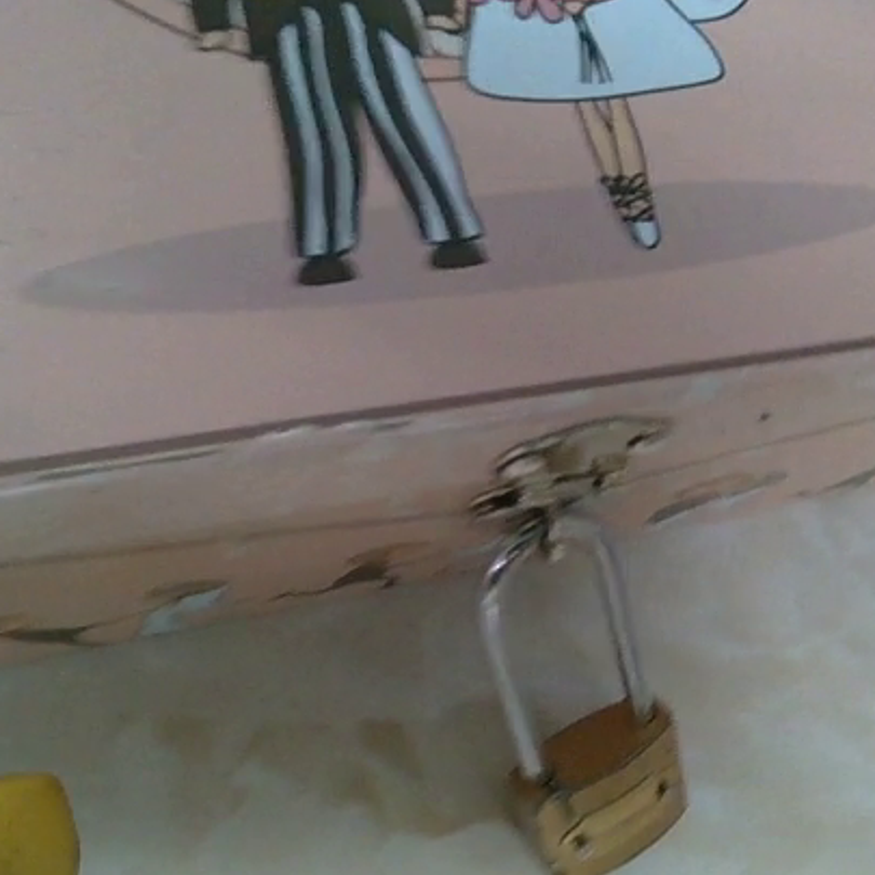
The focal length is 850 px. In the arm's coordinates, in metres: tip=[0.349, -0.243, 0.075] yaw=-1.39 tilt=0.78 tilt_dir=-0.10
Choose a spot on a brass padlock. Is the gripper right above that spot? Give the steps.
Brass padlock: pixel (597, 789)
Spot straight below the gripper: (399, 795)
Gap right in the picture ~ 0.029 m
Gap up in the picture ~ 0.002 m
Picture right, in the arm's axes = (cos(yaw), sin(yaw)) = (cos(-1.39), sin(-1.39)) = (0.180, -0.984)
Picture up, in the arm's axes = (-sin(yaw), cos(yaw)) = (0.984, 0.180)
Move = gap right * picture right + gap up * picture up = 0.029 * (0.180, -0.984) + 0.002 * (0.984, 0.180) = (0.007, -0.028) m
Goal = tip + move = (0.349, -0.243) + (0.007, -0.028) = (0.356, -0.271) m
Length of the move = sqrt(0.007**2 + (-0.028)**2) = 0.029 m
Lined up (within 0.02 m)? 0.029 >= 0.02, so no
